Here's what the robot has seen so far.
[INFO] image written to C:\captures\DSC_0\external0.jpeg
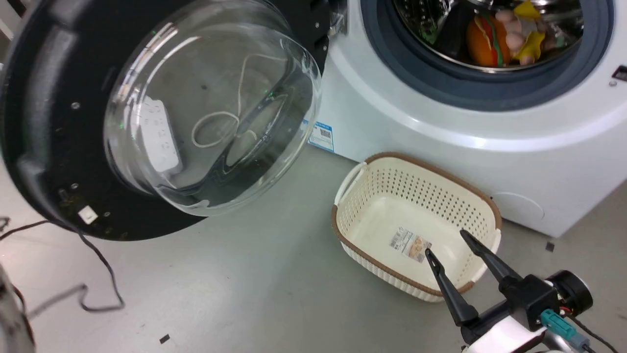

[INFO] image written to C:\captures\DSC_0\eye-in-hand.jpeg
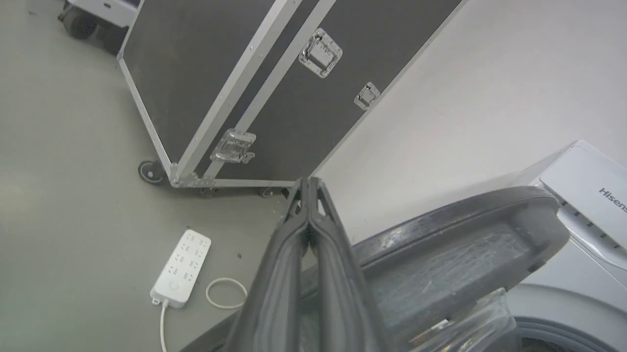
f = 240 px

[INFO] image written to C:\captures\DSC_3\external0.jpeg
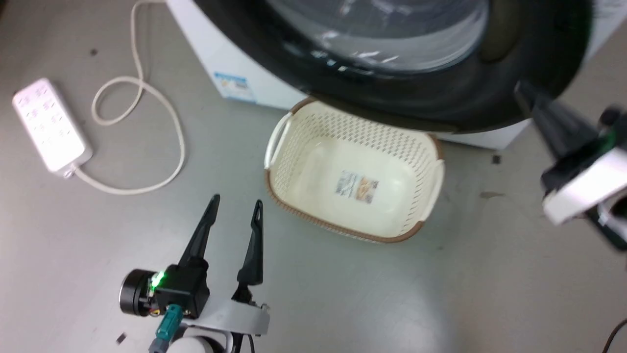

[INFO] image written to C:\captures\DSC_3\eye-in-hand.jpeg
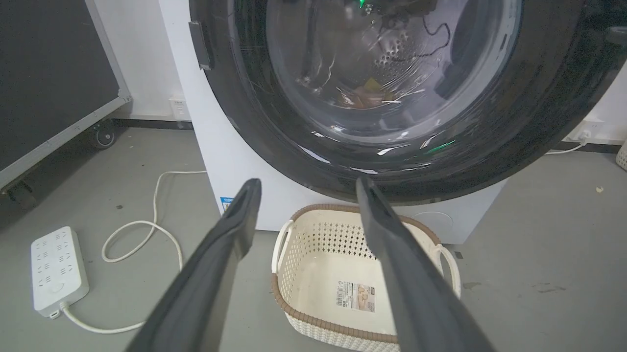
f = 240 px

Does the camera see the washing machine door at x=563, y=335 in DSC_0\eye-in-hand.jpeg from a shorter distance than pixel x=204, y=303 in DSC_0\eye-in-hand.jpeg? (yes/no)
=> yes
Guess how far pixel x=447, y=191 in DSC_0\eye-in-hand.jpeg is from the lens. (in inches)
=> 38.5 in
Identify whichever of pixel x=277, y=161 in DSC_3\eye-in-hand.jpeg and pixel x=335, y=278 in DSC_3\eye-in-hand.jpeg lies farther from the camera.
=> pixel x=335, y=278 in DSC_3\eye-in-hand.jpeg
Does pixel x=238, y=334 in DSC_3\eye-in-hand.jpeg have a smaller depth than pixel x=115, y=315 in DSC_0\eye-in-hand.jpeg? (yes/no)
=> yes
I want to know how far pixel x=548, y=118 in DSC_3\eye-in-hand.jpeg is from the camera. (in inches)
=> 11.9 in
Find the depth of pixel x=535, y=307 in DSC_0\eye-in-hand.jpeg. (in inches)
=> 15.2 in
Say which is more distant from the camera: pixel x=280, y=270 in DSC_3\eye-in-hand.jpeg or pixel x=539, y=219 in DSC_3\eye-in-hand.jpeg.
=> pixel x=539, y=219 in DSC_3\eye-in-hand.jpeg
